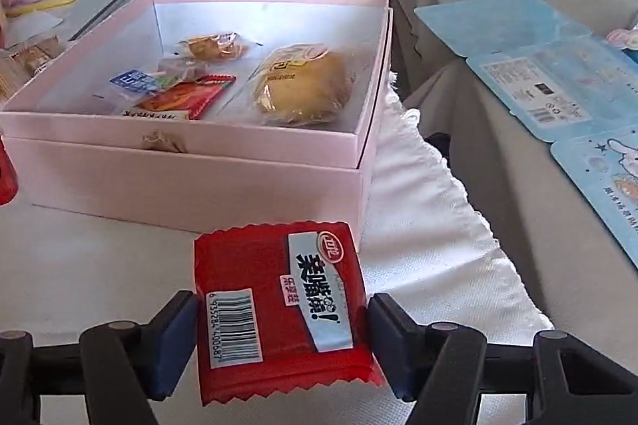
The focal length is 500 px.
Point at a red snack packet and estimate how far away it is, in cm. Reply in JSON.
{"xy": [275, 283], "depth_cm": 12.6}
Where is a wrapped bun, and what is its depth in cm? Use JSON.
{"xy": [305, 87], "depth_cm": 30.2}
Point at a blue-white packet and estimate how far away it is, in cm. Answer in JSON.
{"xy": [135, 82], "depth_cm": 32.9}
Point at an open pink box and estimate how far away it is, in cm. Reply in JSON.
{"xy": [195, 150], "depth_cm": 21.9}
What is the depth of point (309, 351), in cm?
11.3
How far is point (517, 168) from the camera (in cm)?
42.0
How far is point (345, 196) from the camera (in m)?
0.211
